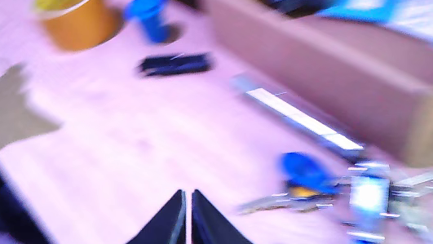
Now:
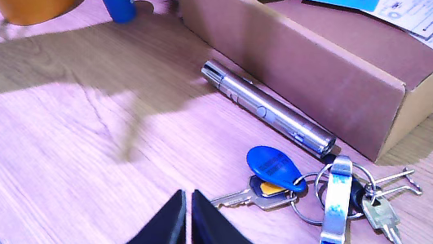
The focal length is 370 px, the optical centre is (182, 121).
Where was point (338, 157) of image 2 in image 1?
[370, 162]
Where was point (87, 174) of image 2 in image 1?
[131, 182]
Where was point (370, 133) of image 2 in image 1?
[400, 135]
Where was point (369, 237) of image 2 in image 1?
[405, 236]
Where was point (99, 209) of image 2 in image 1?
[143, 214]
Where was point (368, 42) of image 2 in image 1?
[397, 50]
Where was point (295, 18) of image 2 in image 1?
[323, 31]
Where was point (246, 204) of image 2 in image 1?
[283, 206]
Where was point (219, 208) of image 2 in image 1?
[257, 210]
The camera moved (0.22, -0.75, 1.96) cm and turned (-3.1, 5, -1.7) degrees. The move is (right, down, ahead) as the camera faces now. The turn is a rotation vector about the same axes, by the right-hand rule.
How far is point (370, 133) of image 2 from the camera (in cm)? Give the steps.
In image 1: (400, 135)
Lens distortion: small
Without the rotation = (400, 135) rotated by (3.1, -5, 1.7) degrees = (358, 120)
Parallax in y = 120 − 133 = -13 px
Pixels from centre = 120 − 121 = -1 px
Depth = (focal length × move down − pixels from centre × move ahead) / parallax = (370 × (-0.75) − (-1) × 1.96) / (-13) = (-277.5 − (-1.96)) / (-13) = -275.54 / (-13) = 21.2 cm
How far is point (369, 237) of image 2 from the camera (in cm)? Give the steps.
In image 1: (405, 236)
Lens distortion: small
Without the rotation = (405, 236) rotated by (3.1, -5, 1.7) degrees = (357, 215)
Parallax in y = 215 − 237 = -22 px
Pixels from centre = 215 − 121 = 94 px
Depth = (focal length × move down − pixels from centre × move ahead) / parallax = (370 × (-0.75) − 94 × 1.96) / (-22) = (-277.5 − 184.24) / (-22) = -461.74 / (-22) = 21.0 cm
